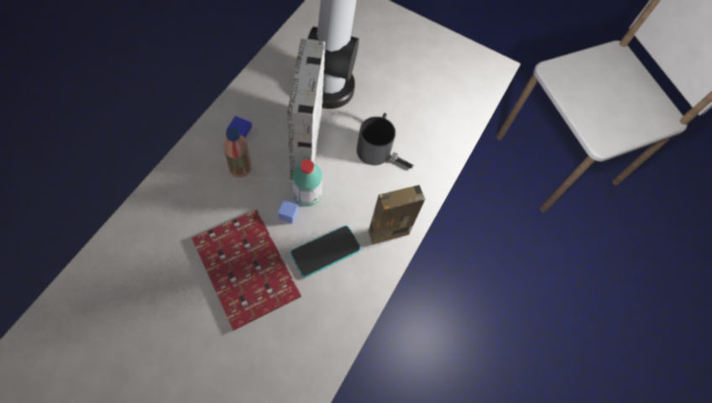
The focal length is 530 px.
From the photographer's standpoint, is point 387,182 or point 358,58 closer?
point 387,182

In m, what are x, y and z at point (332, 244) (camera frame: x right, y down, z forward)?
(-0.054, 0.101, 1.226)

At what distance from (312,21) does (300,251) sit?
722 millimetres

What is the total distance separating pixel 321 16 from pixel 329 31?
0.126 ft

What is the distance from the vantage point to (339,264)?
3.985 ft

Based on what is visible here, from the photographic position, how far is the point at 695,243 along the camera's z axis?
7.215 feet

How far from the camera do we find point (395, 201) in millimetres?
1080

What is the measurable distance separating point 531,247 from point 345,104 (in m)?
1.12

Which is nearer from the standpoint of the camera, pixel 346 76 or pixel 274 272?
pixel 274 272

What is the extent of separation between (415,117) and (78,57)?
5.646ft

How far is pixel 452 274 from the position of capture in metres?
2.04

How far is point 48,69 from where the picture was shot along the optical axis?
2.30m

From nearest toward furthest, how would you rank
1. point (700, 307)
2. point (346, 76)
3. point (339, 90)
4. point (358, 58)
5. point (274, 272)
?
point (274, 272), point (346, 76), point (339, 90), point (358, 58), point (700, 307)

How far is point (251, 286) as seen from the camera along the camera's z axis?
3.820 ft

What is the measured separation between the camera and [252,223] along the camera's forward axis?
123.1 cm

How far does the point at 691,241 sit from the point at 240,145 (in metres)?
1.97

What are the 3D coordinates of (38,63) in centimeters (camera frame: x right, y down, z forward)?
(-139.5, -60.6, 230.6)

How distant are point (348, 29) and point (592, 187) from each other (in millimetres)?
1512

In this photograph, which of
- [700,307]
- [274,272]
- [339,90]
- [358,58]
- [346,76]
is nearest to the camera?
[274,272]

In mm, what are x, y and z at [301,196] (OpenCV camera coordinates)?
(-127, -11, 1230)

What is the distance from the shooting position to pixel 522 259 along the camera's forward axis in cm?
209.7

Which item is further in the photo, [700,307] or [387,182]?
[700,307]

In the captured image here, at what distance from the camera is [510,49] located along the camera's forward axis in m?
2.59
